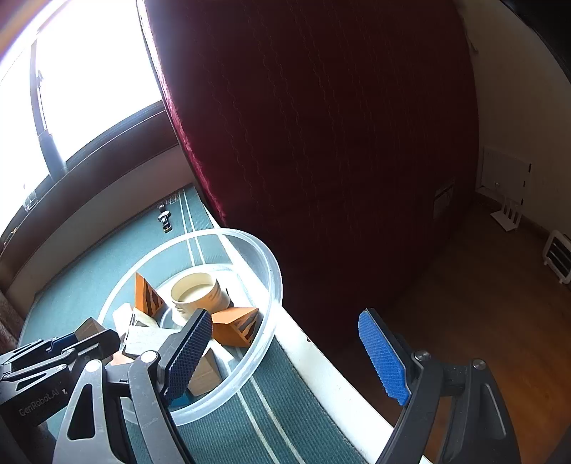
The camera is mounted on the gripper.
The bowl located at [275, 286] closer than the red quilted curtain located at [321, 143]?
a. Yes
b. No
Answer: a
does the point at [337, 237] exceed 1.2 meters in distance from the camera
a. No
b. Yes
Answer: a
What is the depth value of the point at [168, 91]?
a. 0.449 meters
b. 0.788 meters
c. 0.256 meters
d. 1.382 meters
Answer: c
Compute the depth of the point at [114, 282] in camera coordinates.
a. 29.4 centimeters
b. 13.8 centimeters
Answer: a
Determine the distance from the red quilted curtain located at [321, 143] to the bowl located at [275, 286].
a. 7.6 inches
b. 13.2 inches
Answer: b
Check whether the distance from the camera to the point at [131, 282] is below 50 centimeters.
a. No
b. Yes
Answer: b
